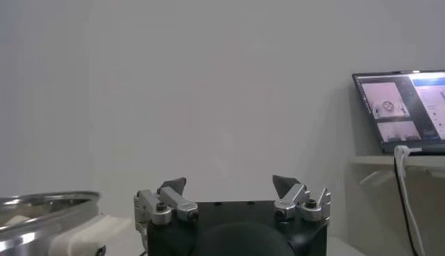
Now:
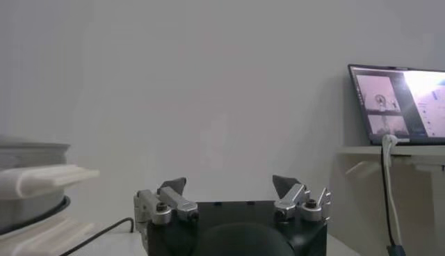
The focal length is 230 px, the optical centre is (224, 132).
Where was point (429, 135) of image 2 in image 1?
[441, 137]
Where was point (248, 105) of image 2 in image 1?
[257, 123]
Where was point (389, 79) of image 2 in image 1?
[394, 84]
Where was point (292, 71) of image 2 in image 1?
[297, 86]
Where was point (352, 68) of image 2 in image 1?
[356, 77]
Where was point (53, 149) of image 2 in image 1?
[86, 203]
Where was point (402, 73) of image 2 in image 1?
[408, 77]
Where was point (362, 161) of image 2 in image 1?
[376, 171]
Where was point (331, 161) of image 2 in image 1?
[344, 171]
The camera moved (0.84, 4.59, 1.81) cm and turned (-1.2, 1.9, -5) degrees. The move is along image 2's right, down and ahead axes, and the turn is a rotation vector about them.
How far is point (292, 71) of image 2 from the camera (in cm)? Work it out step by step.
Same point in image 1: (297, 86)
Lens distortion: small
Without the rotation = (297, 86) rotated by (1.2, -1.9, 5) degrees = (293, 88)
Parallax in y = 88 - 71 = 17 px
Pixels from centre = 88 - 132 = -44 px
Depth = (focal length * move down - pixels from centre * move ahead) / parallax = (230 * 4.59 - (-44) * 1.81) / 17 = (1055.7 - (-79.64)) / 17 = 1135.34 / 17 = 66.8 cm
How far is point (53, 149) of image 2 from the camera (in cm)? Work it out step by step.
Same point in image 1: (86, 203)
Lens distortion: small
Without the rotation = (86, 203) rotated by (1.2, -1.9, 5) degrees = (71, 186)
Parallax in y = 186 - 149 = 37 px
Pixels from centre = 186 - 132 = 54 px
Depth = (focal length * move down - pixels from centre * move ahead) / parallax = (230 * 4.59 - 54 * 1.81) / 37 = (1055.7 - 97.74) / 37 = 957.96 / 37 = 25.9 cm
